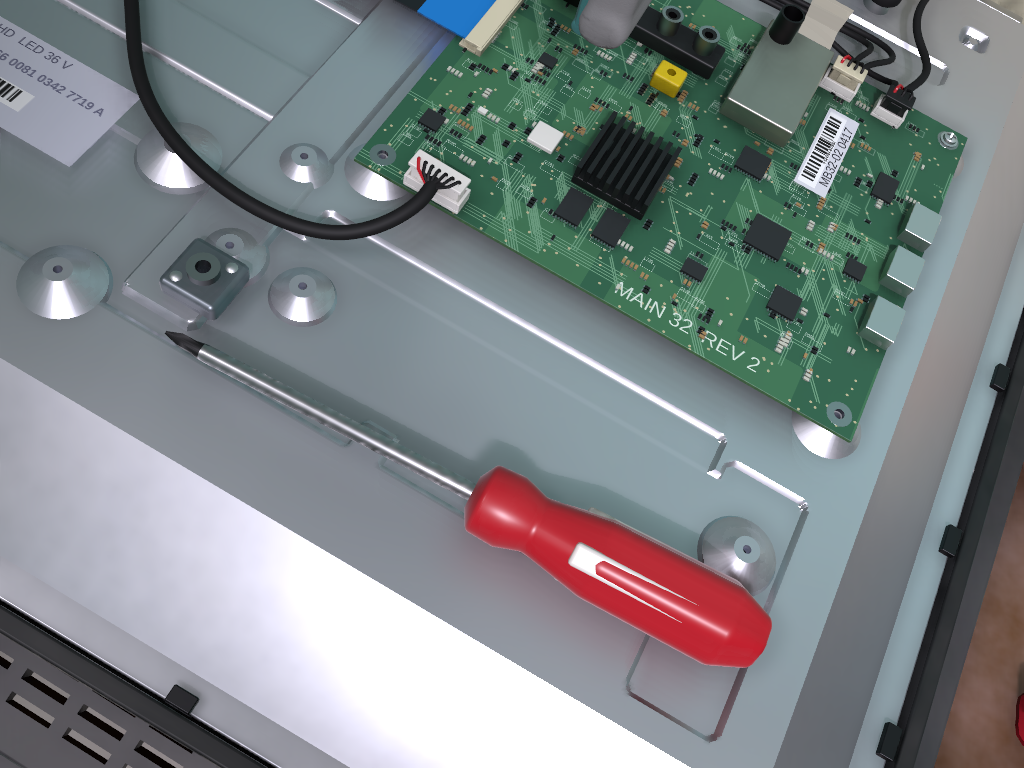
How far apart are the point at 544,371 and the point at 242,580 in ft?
0.369

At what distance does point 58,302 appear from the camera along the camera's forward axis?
0.282m

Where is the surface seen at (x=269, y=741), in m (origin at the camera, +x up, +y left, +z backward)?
(-0.101, 0.068, -0.268)

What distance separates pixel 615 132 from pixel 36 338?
7.79 inches

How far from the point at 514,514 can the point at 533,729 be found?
61mm

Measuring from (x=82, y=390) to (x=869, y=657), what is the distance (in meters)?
0.257

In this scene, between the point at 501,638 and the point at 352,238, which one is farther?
the point at 352,238

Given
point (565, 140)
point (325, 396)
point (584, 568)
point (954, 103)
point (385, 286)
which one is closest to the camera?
point (584, 568)

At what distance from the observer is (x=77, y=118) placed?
31.3cm

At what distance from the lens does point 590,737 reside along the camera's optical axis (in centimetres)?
26.5

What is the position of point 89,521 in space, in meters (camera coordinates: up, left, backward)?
(-0.039, 0.121, -0.274)

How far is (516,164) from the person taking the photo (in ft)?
1.081

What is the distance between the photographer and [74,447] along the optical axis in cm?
27.4

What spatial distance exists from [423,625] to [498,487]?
45mm

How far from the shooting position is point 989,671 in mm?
394

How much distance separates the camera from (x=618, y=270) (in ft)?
1.047

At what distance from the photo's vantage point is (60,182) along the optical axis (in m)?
0.305

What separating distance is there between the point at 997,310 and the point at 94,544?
34.5cm

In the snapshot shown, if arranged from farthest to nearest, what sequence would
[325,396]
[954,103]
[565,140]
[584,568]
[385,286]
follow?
[954,103]
[565,140]
[385,286]
[325,396]
[584,568]

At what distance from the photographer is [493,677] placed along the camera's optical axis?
26.7 cm

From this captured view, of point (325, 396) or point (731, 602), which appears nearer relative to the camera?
point (731, 602)

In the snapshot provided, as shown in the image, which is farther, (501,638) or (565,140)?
(565,140)

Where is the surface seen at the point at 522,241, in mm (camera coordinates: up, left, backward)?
(47, -3, -317)
